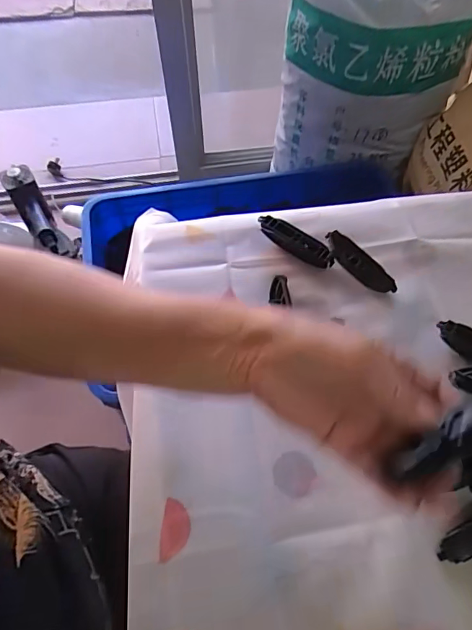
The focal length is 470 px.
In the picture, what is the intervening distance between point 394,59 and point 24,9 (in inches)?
58.69

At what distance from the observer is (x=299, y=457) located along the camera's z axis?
1.151ft

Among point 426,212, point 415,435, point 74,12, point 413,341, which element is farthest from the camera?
point 74,12

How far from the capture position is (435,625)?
29.3 cm

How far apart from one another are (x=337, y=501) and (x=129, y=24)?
1.911 meters

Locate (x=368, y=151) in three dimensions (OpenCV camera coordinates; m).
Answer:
(0.266, -0.327, 0.906)

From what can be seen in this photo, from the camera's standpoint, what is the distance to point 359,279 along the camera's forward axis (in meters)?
0.421

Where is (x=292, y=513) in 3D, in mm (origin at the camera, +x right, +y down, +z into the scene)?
(40, 137, 329)

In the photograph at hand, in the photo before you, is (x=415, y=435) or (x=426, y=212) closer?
(x=415, y=435)

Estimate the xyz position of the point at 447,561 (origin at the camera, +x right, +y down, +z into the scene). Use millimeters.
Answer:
(141, 163, 310)

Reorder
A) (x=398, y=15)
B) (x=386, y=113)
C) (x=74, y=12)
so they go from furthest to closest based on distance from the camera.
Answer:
(x=74, y=12)
(x=386, y=113)
(x=398, y=15)

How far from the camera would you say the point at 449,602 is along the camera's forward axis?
29.9 centimetres

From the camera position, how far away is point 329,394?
10.83 inches

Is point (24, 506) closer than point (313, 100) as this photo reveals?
Yes

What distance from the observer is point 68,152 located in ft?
5.010

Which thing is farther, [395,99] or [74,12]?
[74,12]

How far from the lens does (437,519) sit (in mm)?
323

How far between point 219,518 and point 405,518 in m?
0.128

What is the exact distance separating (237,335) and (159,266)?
17.5 centimetres

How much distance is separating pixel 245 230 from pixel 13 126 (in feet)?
4.442

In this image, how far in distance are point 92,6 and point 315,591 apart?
6.746ft

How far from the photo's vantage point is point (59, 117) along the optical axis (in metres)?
1.472

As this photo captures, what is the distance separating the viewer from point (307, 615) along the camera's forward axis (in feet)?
0.987
